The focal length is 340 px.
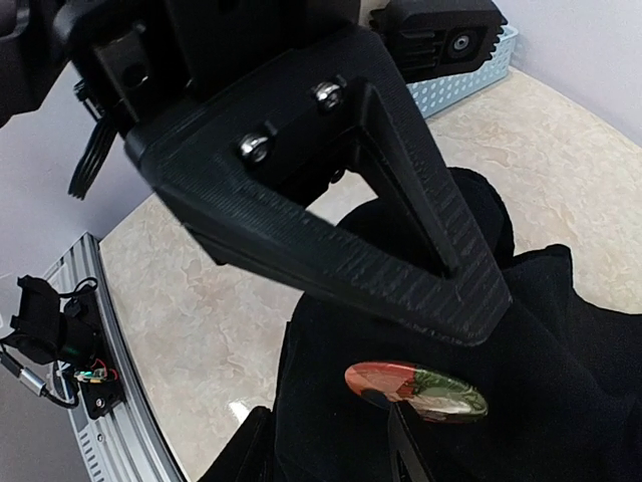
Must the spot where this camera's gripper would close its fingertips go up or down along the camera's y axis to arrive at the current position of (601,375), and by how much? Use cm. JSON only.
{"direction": "down", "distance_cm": 7.3}

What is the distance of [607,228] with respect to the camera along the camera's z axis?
29.6 cm

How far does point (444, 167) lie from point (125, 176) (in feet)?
1.81

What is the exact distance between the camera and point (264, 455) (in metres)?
0.08

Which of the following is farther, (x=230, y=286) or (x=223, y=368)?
(x=230, y=286)

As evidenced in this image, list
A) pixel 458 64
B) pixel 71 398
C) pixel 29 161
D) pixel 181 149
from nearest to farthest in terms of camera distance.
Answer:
pixel 181 149 → pixel 458 64 → pixel 71 398 → pixel 29 161

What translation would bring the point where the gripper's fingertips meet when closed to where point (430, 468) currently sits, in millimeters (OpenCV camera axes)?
(22, -5, -34)

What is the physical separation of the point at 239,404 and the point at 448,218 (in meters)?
0.31

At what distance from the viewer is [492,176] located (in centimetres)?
36.4

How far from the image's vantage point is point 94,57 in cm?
4.9

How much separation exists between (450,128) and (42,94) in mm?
433

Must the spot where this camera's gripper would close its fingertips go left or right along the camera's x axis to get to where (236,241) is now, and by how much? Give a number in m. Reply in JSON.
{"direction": "left", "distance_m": 0.019}

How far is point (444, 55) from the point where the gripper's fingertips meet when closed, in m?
0.14

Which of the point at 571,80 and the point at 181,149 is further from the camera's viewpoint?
the point at 571,80

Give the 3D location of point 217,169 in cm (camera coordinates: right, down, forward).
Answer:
(-2.0, -1.4, 6.2)

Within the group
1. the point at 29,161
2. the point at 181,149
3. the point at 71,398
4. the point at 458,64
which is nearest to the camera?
the point at 181,149

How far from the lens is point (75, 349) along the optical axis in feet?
1.08

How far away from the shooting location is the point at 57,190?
0.43 meters

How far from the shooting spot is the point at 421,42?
0.345ft

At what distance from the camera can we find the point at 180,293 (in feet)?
1.28

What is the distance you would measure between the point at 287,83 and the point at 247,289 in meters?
0.32

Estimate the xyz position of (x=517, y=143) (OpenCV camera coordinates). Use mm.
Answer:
(249, -126, 379)

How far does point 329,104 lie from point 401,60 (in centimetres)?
5.9

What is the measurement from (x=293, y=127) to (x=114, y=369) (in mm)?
427

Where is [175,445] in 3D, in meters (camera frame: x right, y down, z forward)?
(-0.160, 0.220, 0.300)

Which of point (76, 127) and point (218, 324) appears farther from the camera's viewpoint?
point (76, 127)

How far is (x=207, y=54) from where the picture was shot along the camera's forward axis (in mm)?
61
